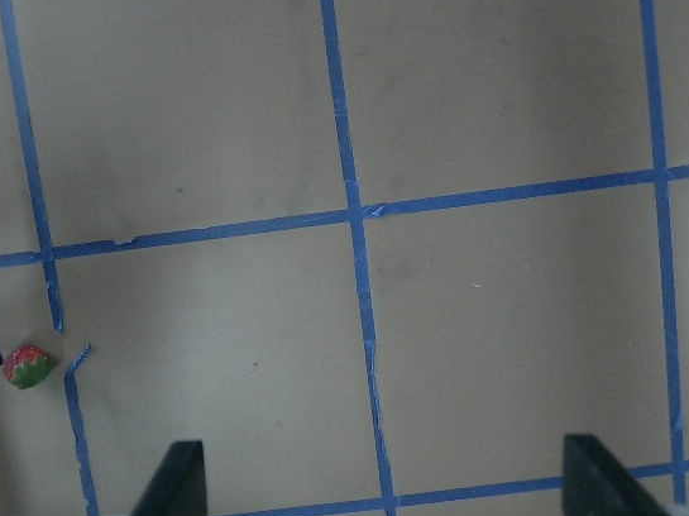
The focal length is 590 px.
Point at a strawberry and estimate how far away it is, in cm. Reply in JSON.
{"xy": [28, 364], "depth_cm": 43.8}
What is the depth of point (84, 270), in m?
0.459
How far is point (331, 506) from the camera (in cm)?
48.1
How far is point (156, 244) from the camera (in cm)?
45.6
